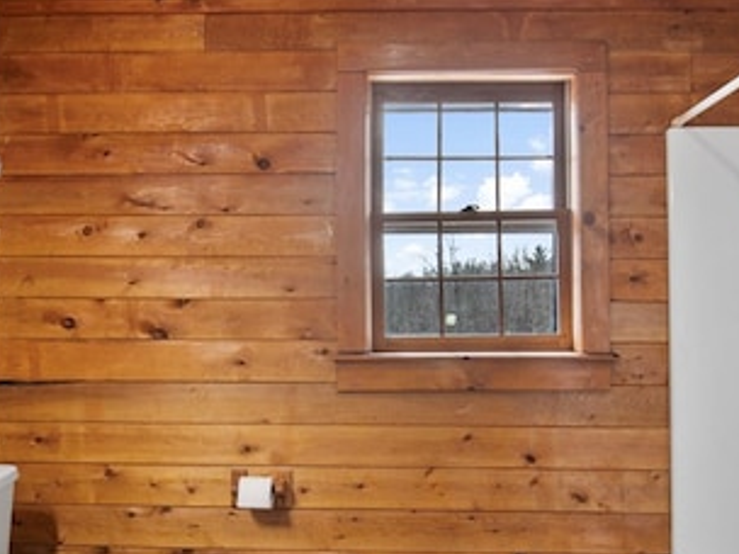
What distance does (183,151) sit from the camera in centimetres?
268

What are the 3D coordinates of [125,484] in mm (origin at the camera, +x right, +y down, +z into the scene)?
(-816, 693, 2688)

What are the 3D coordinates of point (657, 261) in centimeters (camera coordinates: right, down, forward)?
(94, -5, 260)

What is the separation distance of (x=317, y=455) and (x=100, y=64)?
4.93ft

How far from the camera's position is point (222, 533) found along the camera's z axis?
267 cm

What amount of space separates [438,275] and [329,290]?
391 millimetres

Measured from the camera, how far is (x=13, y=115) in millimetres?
2717

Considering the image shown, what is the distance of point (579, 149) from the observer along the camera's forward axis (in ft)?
8.59

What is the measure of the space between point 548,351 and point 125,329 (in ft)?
4.66

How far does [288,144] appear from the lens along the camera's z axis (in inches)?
105

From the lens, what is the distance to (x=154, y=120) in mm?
2691

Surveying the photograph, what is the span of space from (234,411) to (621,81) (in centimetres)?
168

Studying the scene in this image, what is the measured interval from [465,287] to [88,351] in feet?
4.24

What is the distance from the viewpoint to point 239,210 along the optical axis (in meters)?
2.68

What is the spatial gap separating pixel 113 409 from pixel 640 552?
180 centimetres

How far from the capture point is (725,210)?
8.38 feet

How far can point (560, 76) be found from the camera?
2656mm

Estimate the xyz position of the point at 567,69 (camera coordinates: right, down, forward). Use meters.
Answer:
(0.65, -0.69, 2.63)
